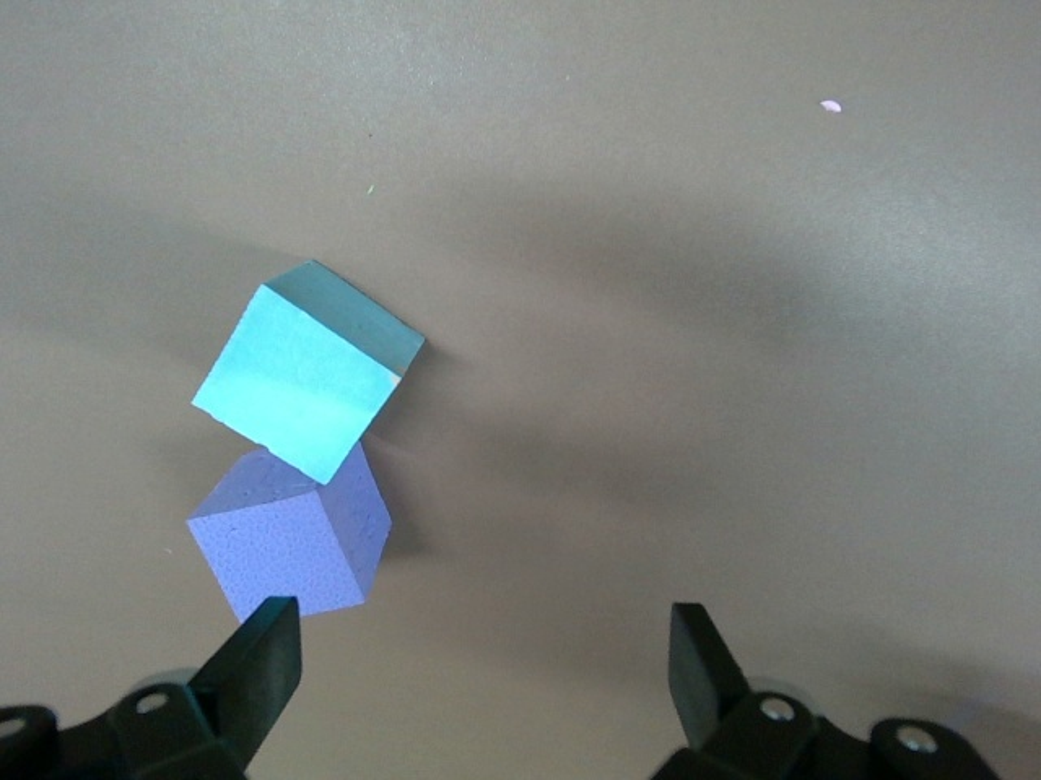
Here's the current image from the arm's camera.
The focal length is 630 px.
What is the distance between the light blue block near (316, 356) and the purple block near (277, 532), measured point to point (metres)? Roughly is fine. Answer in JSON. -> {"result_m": 0.08}
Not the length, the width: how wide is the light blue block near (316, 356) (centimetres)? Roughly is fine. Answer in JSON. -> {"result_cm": 6}
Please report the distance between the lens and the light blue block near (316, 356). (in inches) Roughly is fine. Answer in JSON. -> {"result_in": 9}
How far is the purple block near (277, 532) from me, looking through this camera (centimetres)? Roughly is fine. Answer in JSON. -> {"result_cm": 26}
